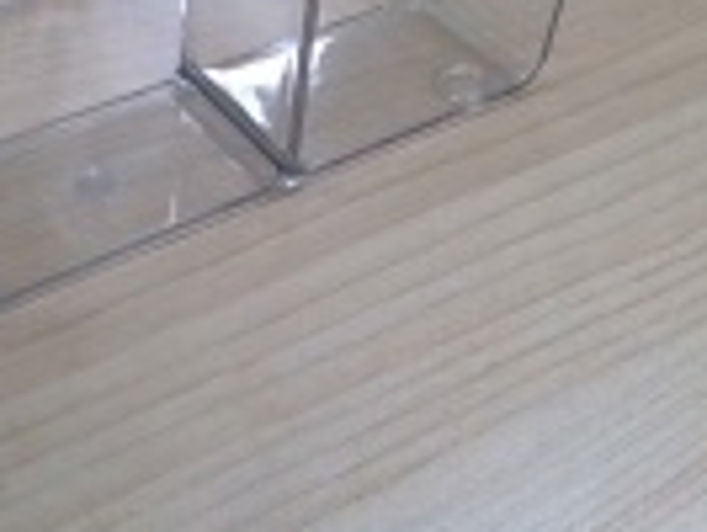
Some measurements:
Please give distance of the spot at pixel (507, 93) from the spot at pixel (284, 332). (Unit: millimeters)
103
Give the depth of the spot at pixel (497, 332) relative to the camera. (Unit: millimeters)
251
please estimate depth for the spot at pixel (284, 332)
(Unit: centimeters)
24.1
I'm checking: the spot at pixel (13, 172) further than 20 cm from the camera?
Yes.
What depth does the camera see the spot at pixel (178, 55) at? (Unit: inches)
11.8
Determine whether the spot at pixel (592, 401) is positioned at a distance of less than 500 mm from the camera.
Yes.
